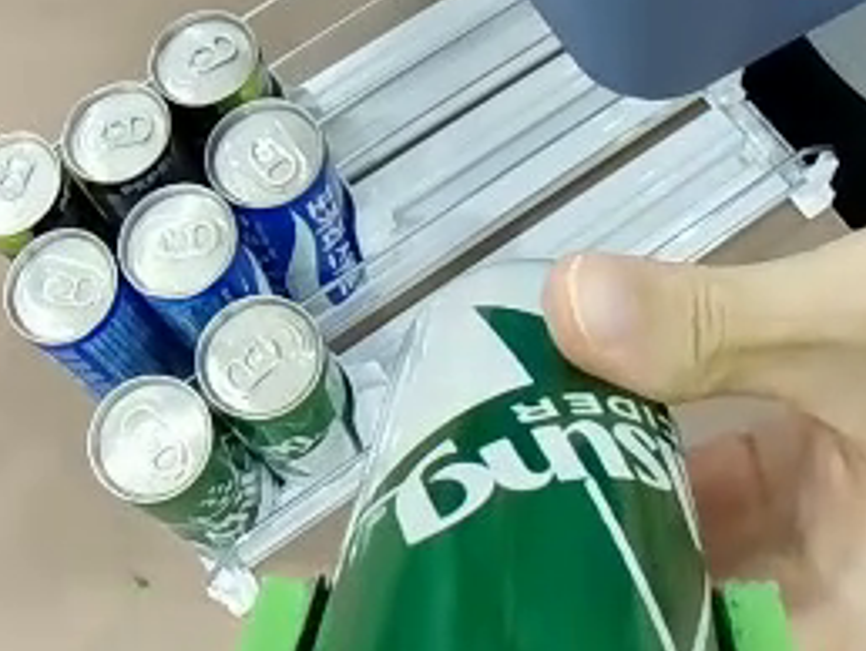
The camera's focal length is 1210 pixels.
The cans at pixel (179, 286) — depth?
About 48.3 cm.
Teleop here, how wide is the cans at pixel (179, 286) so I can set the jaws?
Maybe 4.9 cm.
